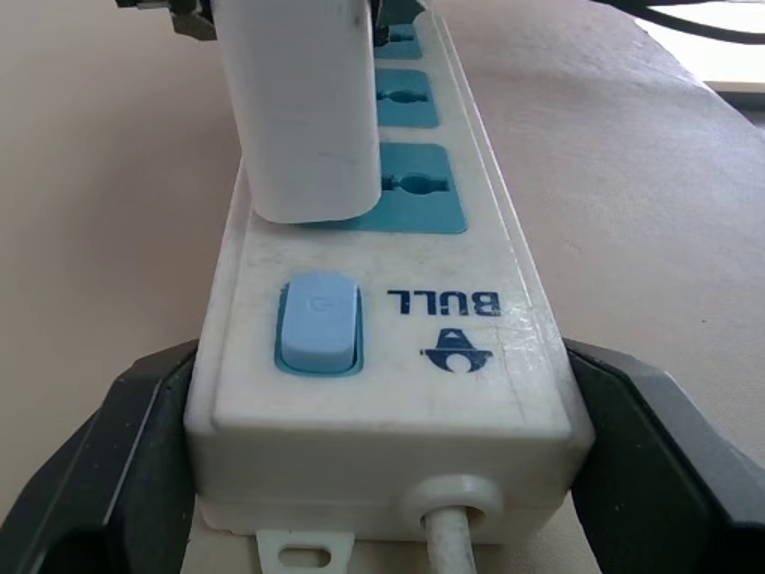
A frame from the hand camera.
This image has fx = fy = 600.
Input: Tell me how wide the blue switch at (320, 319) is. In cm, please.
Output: 1.2 cm
